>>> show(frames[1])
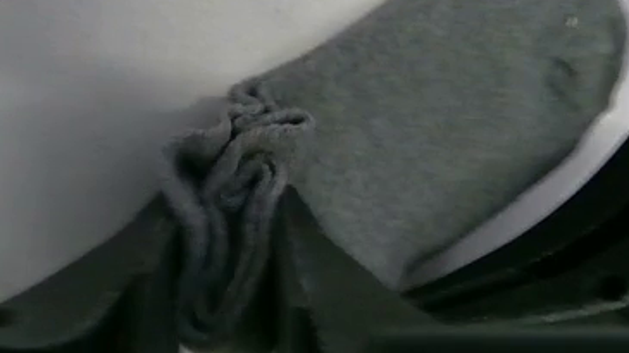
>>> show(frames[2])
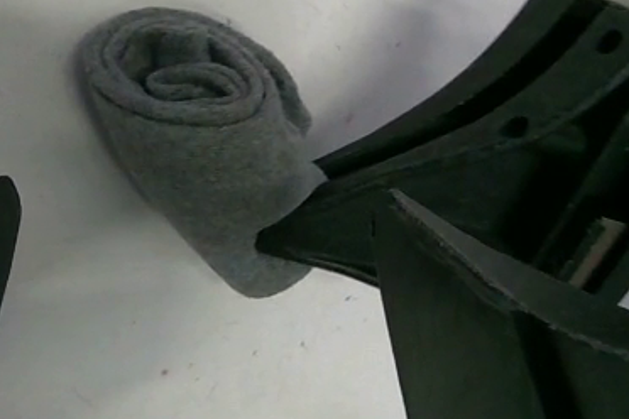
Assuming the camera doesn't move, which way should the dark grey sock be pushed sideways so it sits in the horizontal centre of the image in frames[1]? left
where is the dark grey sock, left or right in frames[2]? left
